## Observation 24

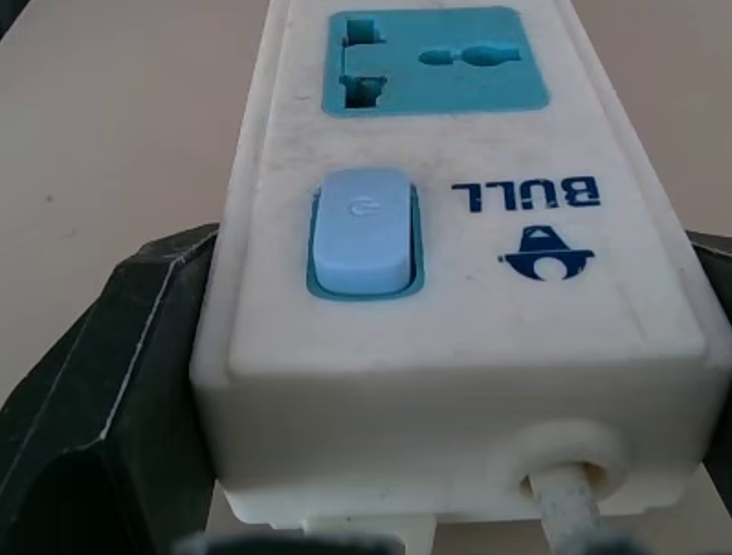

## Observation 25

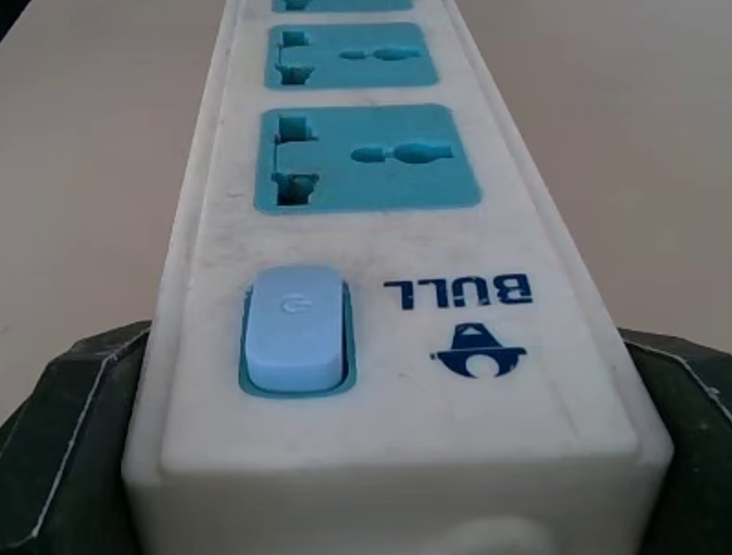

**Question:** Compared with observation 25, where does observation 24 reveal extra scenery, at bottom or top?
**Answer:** Bottom.

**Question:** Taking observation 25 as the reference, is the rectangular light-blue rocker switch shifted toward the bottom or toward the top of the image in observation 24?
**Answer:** Toward the top.

